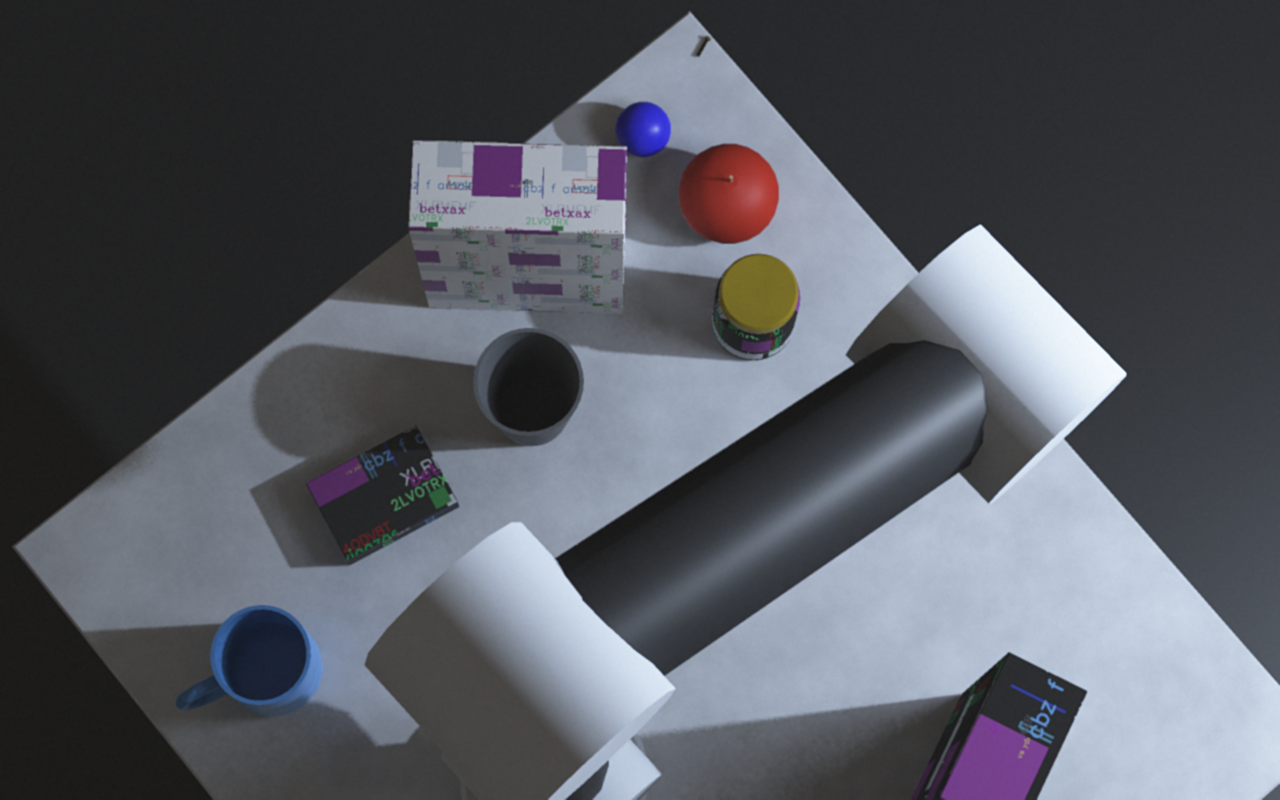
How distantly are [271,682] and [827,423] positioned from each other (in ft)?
2.510

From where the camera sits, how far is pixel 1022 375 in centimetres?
154.3

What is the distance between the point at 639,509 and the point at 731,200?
720mm

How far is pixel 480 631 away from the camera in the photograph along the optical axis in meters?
1.388

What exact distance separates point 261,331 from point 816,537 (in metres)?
1.569

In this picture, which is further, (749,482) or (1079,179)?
(1079,179)

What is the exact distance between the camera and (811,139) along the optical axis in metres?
3.022

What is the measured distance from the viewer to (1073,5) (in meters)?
3.055

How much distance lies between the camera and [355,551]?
7.034 feet

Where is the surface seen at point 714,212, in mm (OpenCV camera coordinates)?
(56, -140, 2163)

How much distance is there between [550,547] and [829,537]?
700mm

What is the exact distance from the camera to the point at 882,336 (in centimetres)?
156.4

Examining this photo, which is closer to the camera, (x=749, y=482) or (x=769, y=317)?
(x=749, y=482)

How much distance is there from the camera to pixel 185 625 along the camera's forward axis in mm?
2159

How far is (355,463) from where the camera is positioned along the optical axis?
215.7cm

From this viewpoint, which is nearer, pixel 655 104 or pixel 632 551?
pixel 632 551

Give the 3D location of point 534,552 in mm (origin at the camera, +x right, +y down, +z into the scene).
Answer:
(-52, 75, 1422)
